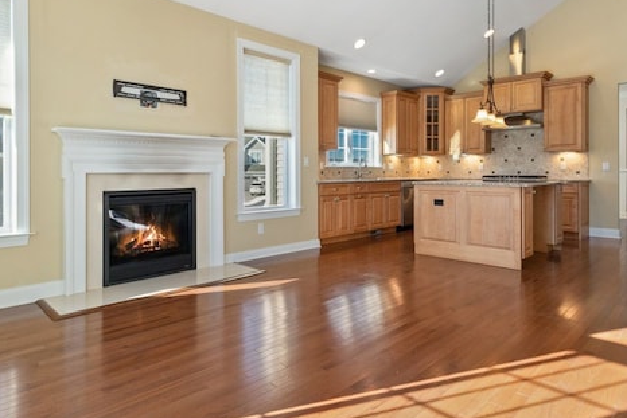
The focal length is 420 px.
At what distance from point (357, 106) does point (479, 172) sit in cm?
290

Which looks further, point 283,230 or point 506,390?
point 283,230

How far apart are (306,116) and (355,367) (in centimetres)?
415

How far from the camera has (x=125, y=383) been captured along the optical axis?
2.24m

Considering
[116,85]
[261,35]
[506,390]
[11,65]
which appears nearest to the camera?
[506,390]

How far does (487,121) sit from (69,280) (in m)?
4.78

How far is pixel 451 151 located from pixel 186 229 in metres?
5.92

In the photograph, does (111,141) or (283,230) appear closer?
(111,141)

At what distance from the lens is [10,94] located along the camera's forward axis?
333 cm

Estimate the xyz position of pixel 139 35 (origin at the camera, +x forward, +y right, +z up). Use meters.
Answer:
(4.09, -1.78, 1.77)

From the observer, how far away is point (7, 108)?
332 cm

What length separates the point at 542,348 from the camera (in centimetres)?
276

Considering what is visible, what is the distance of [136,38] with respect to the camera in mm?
4069

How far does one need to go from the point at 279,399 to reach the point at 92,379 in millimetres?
1041

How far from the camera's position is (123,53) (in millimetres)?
3977

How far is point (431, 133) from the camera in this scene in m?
8.51

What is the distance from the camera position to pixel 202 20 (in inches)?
181

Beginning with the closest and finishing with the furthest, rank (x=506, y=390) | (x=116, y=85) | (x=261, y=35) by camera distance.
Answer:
1. (x=506, y=390)
2. (x=116, y=85)
3. (x=261, y=35)

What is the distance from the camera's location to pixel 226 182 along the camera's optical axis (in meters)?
5.05

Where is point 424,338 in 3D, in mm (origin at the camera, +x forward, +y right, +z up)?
(2915, 731, -854)

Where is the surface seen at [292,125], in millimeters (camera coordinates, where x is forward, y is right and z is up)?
(5775, -299, 1164)

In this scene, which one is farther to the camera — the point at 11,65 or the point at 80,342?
the point at 11,65

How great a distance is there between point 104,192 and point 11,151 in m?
0.84
